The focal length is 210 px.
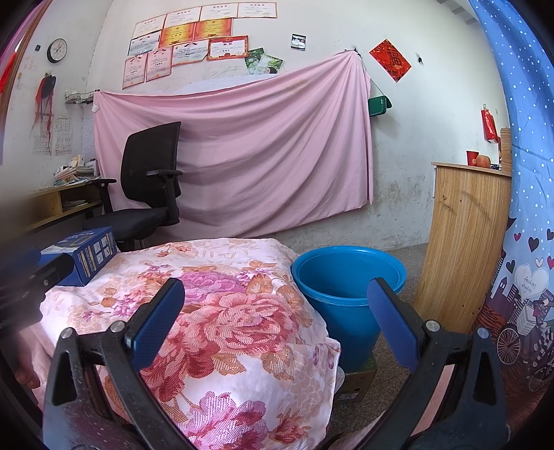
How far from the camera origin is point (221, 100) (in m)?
1.085

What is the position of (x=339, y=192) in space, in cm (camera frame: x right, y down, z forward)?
(42.2, -17.6, 129.7)

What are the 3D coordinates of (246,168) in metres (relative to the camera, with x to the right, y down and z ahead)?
(-0.159, -0.301, 1.212)

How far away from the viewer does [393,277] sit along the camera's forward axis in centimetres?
42.4

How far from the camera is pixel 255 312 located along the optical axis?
24.8 cm

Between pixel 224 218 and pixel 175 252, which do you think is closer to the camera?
pixel 175 252

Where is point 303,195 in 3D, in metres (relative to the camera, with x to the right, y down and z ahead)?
(0.182, -0.148, 1.268)

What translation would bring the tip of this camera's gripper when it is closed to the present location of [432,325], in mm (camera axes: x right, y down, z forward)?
(62, 5, -70)

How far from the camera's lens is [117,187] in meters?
1.067

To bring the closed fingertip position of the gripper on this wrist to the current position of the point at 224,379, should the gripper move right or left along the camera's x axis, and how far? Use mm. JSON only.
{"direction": "left", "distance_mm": 41}

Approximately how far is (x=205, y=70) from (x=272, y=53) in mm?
450

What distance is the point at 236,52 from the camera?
1.055 metres

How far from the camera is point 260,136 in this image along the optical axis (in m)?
1.172

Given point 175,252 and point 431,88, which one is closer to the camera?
point 175,252

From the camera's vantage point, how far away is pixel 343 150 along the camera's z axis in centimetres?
121.4

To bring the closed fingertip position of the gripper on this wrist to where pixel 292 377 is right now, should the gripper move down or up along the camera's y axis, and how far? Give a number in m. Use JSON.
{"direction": "down", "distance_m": 0.115}

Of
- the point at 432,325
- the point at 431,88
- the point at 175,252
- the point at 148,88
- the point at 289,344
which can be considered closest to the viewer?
the point at 432,325

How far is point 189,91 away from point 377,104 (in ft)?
3.920

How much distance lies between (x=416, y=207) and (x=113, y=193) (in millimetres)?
2206

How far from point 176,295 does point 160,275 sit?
282mm

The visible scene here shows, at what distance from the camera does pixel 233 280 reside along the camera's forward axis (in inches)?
13.10

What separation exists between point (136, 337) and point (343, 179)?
1.350 metres

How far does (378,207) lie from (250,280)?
135.7cm

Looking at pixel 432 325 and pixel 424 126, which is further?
pixel 424 126

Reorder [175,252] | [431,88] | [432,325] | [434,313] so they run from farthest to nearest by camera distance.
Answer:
[431,88]
[434,313]
[175,252]
[432,325]

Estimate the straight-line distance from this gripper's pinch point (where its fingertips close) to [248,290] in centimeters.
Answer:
19.2

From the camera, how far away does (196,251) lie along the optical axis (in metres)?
0.502
